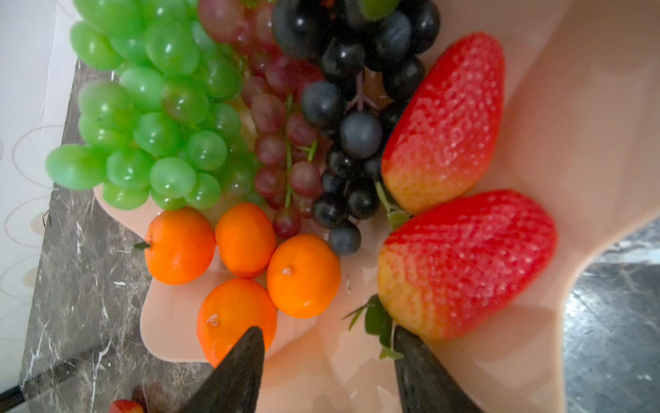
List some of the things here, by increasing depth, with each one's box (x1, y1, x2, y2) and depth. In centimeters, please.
1. pink plastic tray: [141, 0, 660, 413]; 6.6 cm
2. red strawberry: [378, 190, 557, 339]; 7.5 cm
3. red strawberry: [382, 33, 505, 214]; 7.5 cm
4. green grape bunch: [45, 0, 255, 210]; 10.6 cm
5. red grape bunch: [198, 0, 327, 239]; 13.5 cm

